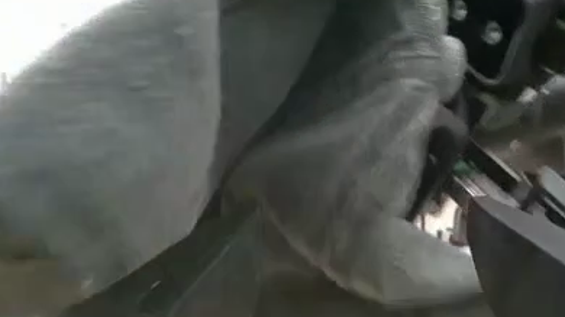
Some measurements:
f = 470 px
depth of point x=346, y=102 = 111 mm
point x=303, y=51 z distance from camera = 112 mm
point x=548, y=291 depth from viewpoint = 73 mm
camera depth of point x=504, y=183 = 171 mm
